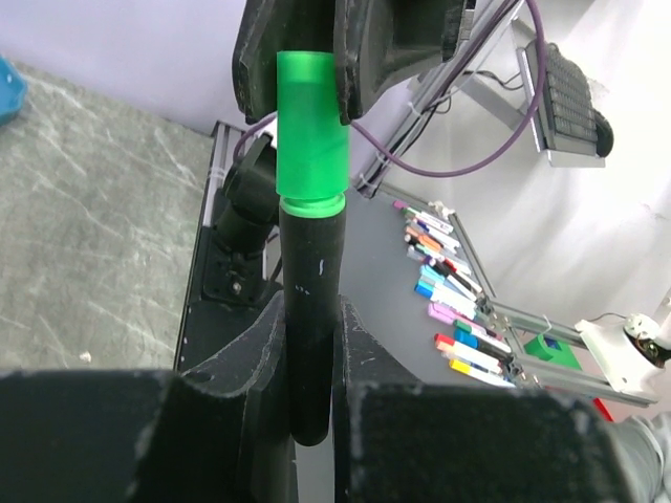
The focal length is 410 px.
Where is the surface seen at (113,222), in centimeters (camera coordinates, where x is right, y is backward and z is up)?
(-24.8, -45.9, 3.5)

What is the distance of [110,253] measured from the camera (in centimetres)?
43.0

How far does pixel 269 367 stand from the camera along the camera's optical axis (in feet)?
0.269

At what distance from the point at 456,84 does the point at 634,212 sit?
80.9 cm

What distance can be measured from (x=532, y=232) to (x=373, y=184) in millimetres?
585

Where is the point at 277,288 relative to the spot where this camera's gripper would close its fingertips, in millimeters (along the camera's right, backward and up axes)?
(-66, -371, -26)

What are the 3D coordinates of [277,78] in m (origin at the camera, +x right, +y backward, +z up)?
(-0.012, -0.087, 0.038)

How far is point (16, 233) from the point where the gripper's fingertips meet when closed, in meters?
0.388

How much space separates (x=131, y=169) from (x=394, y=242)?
1.438 feet

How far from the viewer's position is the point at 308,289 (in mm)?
103

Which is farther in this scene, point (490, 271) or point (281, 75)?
point (490, 271)

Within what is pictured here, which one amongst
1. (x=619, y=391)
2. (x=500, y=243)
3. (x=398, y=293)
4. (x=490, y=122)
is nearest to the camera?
(x=398, y=293)

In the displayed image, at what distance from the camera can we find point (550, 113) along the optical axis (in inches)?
20.73

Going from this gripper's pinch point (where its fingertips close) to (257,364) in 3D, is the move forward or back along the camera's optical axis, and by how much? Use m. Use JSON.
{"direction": "back", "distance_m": 0.066}

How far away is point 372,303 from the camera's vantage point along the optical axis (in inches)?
23.33

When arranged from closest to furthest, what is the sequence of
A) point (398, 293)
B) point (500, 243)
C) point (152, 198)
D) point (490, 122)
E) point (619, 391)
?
point (152, 198), point (398, 293), point (619, 391), point (490, 122), point (500, 243)

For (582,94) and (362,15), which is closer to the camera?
(362,15)

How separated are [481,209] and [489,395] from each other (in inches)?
43.00

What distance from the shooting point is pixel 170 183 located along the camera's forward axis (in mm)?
550

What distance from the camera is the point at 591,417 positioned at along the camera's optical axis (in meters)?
0.033

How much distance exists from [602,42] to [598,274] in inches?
30.53

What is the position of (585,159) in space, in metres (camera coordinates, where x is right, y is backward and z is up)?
(0.420, -0.679, 0.158)

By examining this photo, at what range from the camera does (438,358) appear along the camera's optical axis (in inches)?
23.06

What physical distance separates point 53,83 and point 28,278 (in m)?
0.348

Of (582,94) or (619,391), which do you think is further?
(619,391)

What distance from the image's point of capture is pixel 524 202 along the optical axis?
1064mm

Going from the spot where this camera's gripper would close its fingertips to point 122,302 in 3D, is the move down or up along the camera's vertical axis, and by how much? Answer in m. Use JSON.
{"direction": "down", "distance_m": 0.030}
